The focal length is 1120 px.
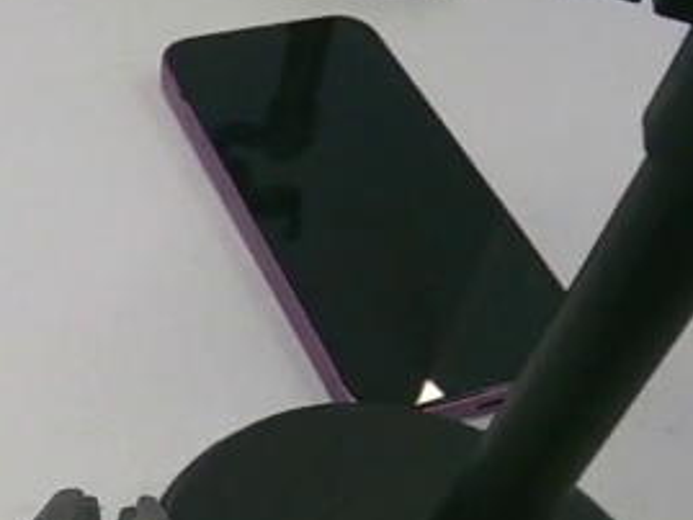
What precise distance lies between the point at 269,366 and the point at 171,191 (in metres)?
0.066

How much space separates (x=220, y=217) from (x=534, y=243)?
8.8cm

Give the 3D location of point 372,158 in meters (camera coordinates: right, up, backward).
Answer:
(0.006, 0.028, -0.327)

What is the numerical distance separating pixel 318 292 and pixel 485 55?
13.5 centimetres

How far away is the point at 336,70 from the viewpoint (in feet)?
1.153

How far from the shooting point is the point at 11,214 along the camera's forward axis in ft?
0.958

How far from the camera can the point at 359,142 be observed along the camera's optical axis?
0.330 metres

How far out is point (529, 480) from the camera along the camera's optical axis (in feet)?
0.586

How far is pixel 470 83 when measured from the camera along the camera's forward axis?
1.226ft

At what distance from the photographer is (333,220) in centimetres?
30.6

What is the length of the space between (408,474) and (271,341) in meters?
0.061

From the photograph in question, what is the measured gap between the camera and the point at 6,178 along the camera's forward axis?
301mm

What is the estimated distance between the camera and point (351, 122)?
33.6cm

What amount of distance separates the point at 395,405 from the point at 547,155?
0.392ft

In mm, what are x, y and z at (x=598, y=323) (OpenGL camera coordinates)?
(34, -9, -164)

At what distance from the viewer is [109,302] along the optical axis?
0.911ft

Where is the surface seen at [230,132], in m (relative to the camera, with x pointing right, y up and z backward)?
(-0.034, 0.036, -0.322)

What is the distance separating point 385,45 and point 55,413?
17.1 centimetres
